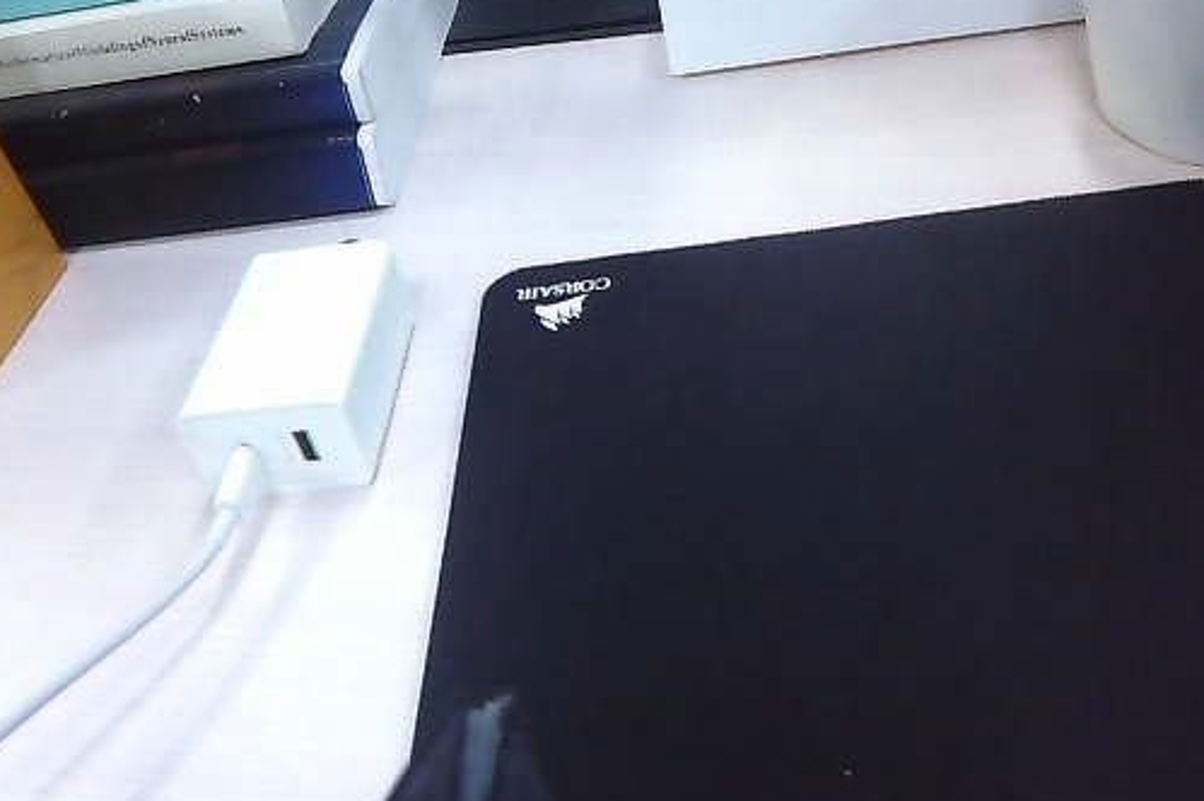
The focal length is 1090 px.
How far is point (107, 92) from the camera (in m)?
0.40
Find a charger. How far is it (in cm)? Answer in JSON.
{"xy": [305, 363], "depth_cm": 28.7}
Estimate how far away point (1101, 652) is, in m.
0.21
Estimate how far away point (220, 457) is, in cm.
28.7
